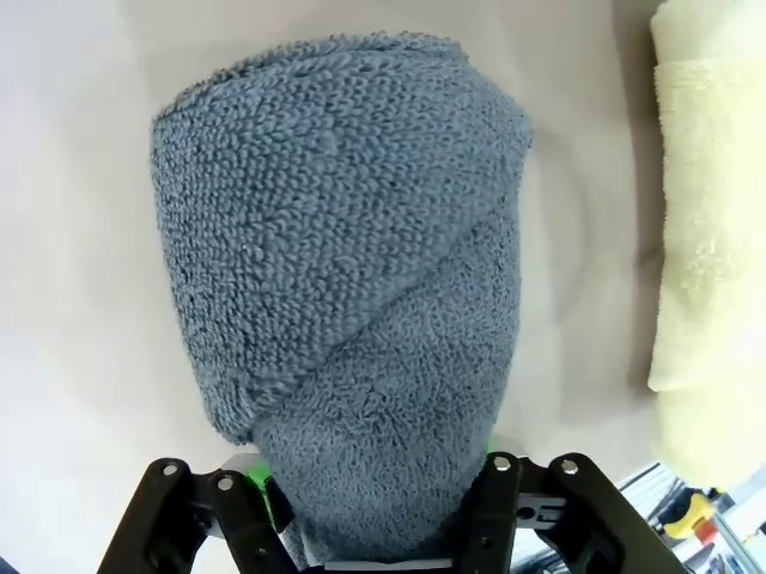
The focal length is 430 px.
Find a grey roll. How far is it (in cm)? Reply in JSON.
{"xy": [347, 287], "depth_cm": 7.4}
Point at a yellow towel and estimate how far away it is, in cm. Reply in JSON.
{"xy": [705, 239], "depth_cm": 12.1}
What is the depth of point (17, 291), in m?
0.128
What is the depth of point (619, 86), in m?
0.133
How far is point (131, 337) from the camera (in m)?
0.144
